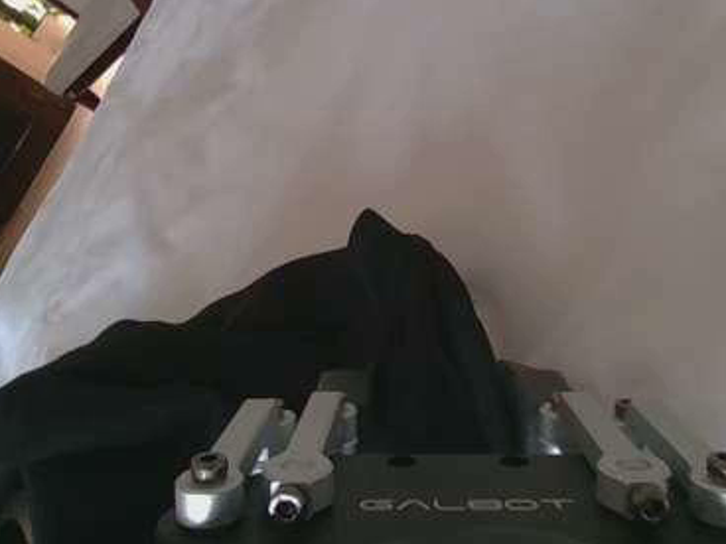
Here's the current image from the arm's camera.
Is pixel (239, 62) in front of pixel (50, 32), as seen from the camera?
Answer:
yes
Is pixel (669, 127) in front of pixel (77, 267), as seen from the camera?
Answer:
yes
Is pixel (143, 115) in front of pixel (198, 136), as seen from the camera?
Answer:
no
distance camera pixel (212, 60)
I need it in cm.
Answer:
53.1cm
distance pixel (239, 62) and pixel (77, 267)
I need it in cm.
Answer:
16.3cm
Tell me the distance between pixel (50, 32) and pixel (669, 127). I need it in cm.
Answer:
527.8cm
